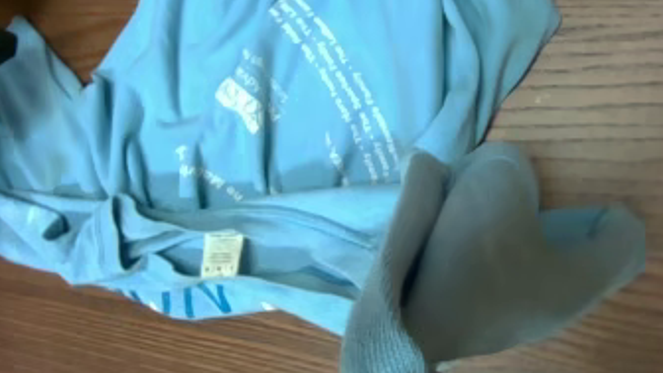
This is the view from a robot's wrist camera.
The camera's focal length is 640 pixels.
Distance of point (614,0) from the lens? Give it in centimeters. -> around 33 centimeters
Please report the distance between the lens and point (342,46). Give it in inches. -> around 15 inches
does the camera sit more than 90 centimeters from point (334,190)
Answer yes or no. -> no
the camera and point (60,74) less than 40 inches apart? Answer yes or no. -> yes
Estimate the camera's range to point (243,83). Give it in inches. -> around 15 inches
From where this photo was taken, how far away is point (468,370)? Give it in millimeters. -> around 365 millimeters
